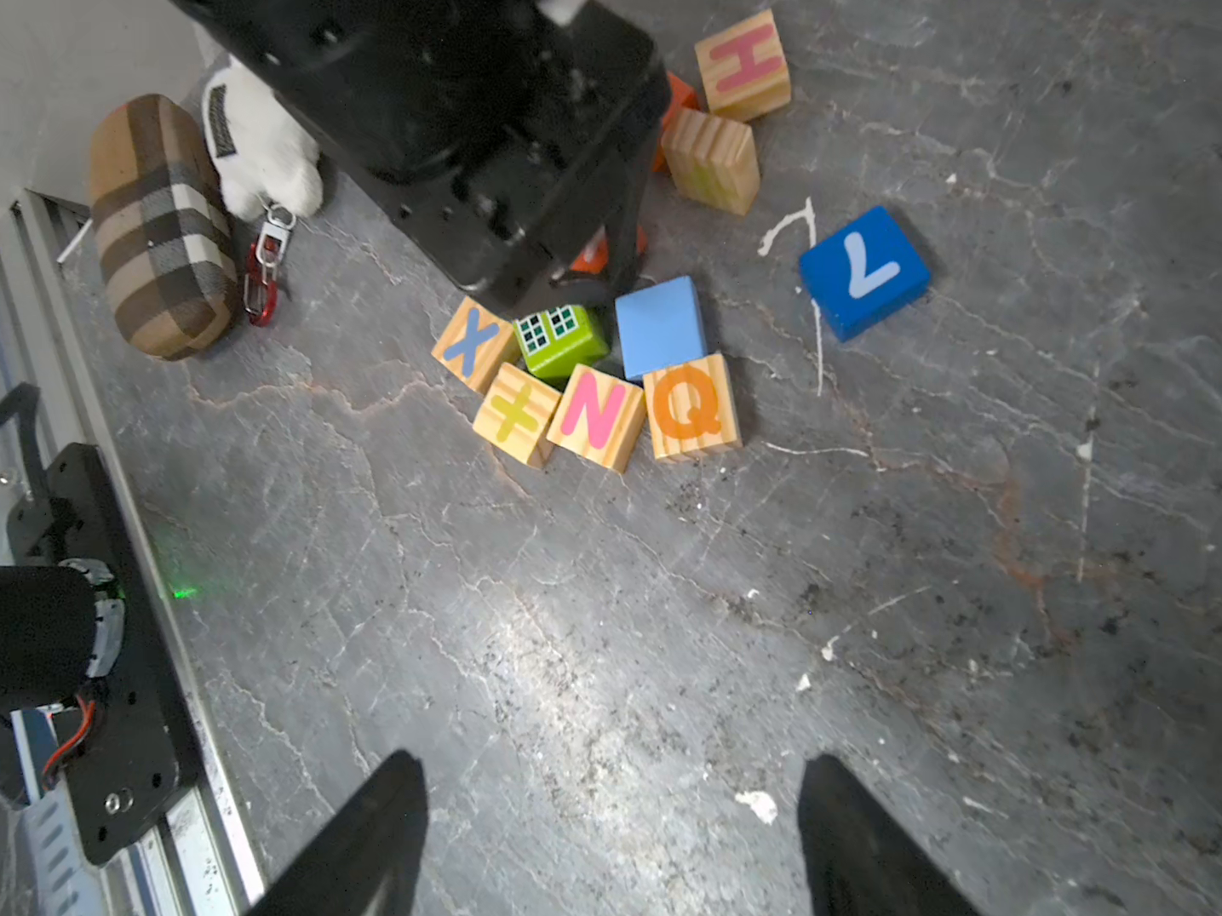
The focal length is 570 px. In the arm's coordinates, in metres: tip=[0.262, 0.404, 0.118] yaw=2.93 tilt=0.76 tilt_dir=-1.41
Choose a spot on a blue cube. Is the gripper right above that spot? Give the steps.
Blue cube: pixel (658, 314)
Going straight down, the gripper lands at: (725, 688)
Offset right in the picture ≈ -0.017 m
Offset up in the picture ≈ 0.120 m
Picture right, in the arm's axes = (cos(yaw), sin(yaw)) = (cos(2.93), sin(2.93)) = (-0.978, 0.210)
Picture up, in the arm's axes = (-sin(yaw), cos(yaw)) = (-0.210, -0.978)
Move = offset right × picture right + offset up × picture up = -0.017 × (-0.978, 0.210) + 0.120 × (-0.210, -0.978) = (-0.009, -0.121) m
Target = tip + move = (0.262, 0.404) + (-0.009, -0.121) = (0.253, 0.283) m
Length of the move = √((-0.009)² + (-0.121)²) = 0.121 m
Lined up (within 0.02 m)? 0.121 ≥ 0.02, so no
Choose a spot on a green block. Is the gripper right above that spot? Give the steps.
Green block: pixel (561, 339)
Going straight down, the gripper lands at: (725, 688)
Offset right in the picture ≈ -0.053 m
Offset up in the picture ≈ 0.114 m
Picture right, in the arm's axes = (cos(yaw), sin(yaw)) = (cos(2.93), sin(2.93)) = (-0.978, 0.210)
Picture up, in the arm's axes = (-sin(yaw), cos(yaw)) = (-0.210, -0.978)
Move = offset right × picture right + offset up × picture up = -0.053 × (-0.978, 0.210) + 0.114 × (-0.210, -0.978) = (0.028, -0.123) m
Target = tip + move = (0.262, 0.404) + (0.028, -0.123) = (0.290, 0.281) m
Length of the move = √(0.028² + (-0.123)²) = 0.126 m
Lined up (within 0.02 m)? 0.126 ≥ 0.02, so no
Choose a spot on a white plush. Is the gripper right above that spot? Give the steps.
White plush: pixel (266, 158)
Going straight down, the gripper lands at: (725, 688)
Offset right in the picture ≈ -0.208 m
Offset up in the picture ≈ 0.219 m
Picture right, in the arm's axes = (cos(yaw), sin(yaw)) = (cos(2.93), sin(2.93)) = (-0.978, 0.210)
Picture up, in the arm's axes = (-sin(yaw), cos(yaw)) = (-0.210, -0.978)
Move = offset right × picture right + offset up × picture up = -0.208 × (-0.978, 0.210) + 0.219 × (-0.210, -0.978) = (0.157, -0.258) m
Target = tip + move = (0.262, 0.404) + (0.157, -0.258) = (0.419, 0.146) m
Length of the move = √(0.157² + (-0.258)²) = 0.302 m
Lined up (within 0.02 m)? 0.302 ≥ 0.02, so no
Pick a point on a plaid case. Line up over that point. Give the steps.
Plaid case: pixel (158, 208)
Going straight down, the gripper lands at: (725, 688)
Offset right in the picture ≈ -0.277 m
Offset up in the picture ≈ 0.207 m
Picture right, in the arm's axes = (cos(yaw), sin(yaw)) = (cos(2.93), sin(2.93)) = (-0.978, 0.210)
Picture up, in the arm's axes = (-sin(yaw), cos(yaw)) = (-0.210, -0.978)
Move = offset right × picture right + offset up × picture up = -0.277 × (-0.978, 0.210) + 0.207 × (-0.210, -0.978) = (0.227, -0.261) m
Target = tip + move = (0.262, 0.404) + (0.227, -0.261) = (0.489, 0.143) m
Length of the move = √(0.227² + (-0.261)²) = 0.346 m
Lined up already (within 0.02 m)? 0.346 ≥ 0.02, so no
